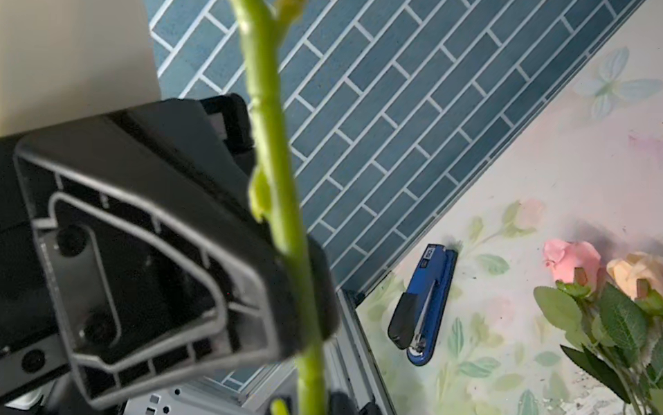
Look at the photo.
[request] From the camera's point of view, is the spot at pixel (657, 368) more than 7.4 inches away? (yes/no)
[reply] yes
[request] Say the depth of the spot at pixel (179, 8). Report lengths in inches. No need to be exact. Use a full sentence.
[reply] The depth at the spot at pixel (179, 8) is 22 inches.
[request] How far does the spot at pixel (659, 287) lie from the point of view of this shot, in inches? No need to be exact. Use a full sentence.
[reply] Looking through the camera, the spot at pixel (659, 287) is about 19 inches away.
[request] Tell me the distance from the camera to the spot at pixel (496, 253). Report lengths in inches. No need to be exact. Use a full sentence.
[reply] Measured from the camera, the spot at pixel (496, 253) is 26 inches away.
